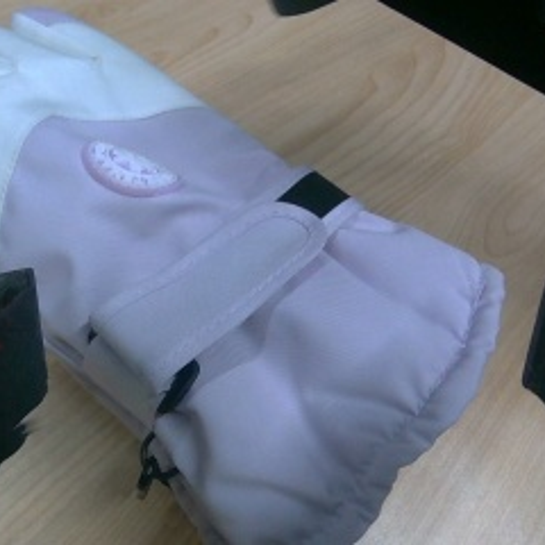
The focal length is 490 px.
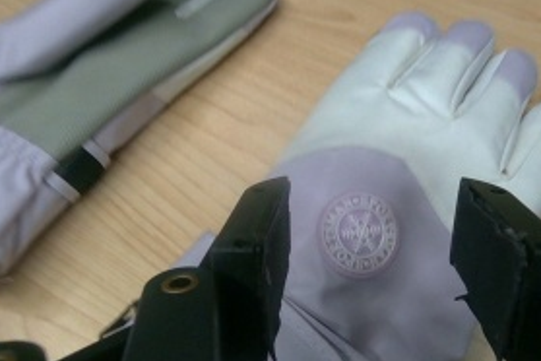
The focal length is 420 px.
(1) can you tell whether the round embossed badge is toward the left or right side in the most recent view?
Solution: Right.
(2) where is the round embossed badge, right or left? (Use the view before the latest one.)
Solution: Left.
